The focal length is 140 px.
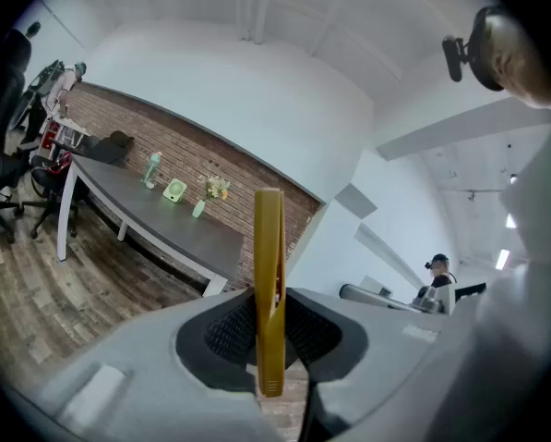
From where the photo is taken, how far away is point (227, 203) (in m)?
1.255

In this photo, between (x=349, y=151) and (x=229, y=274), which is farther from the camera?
(x=349, y=151)

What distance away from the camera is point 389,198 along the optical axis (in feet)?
4.452

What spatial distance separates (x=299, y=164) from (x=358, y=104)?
4.153ft

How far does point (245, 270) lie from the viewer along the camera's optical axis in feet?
4.378

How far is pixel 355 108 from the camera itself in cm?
128.5

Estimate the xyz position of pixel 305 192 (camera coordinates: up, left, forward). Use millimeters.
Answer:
(287, -310, 1382)

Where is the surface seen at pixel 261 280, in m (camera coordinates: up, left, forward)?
(-0.042, 0.010, 0.093)

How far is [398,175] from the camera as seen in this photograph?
1.243m

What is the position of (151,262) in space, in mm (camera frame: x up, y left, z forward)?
(-437, 1304, 1150)

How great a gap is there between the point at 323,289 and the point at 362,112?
83.83 inches

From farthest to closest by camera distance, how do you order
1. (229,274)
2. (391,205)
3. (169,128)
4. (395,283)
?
(395,283), (391,205), (169,128), (229,274)

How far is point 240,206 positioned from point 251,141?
23.83 inches

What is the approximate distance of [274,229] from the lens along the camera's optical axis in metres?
0.096

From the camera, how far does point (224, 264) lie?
1.800 ft

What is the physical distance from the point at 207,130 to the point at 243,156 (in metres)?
0.428

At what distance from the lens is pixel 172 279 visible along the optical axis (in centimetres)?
118.1

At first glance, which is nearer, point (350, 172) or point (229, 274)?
point (229, 274)

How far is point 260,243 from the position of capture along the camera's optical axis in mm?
95

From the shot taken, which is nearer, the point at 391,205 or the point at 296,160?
the point at 296,160

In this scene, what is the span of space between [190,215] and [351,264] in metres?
1.697

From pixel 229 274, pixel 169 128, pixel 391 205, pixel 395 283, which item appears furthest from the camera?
pixel 395 283

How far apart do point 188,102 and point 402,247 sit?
3.046 metres
